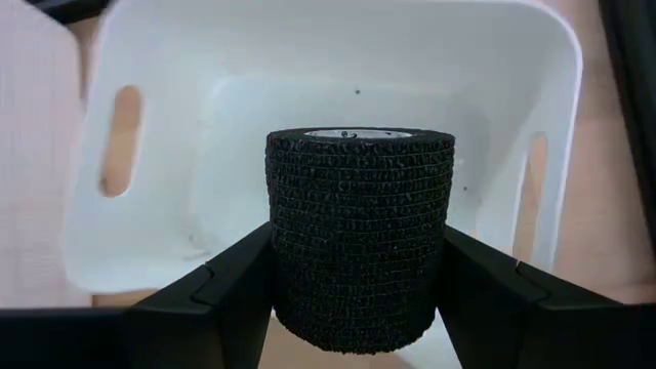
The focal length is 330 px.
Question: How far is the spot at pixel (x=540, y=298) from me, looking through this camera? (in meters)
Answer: Roughly 0.060m

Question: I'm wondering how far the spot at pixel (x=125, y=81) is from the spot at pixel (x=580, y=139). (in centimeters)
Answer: Roughly 24.7cm

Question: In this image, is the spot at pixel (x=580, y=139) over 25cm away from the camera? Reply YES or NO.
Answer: NO

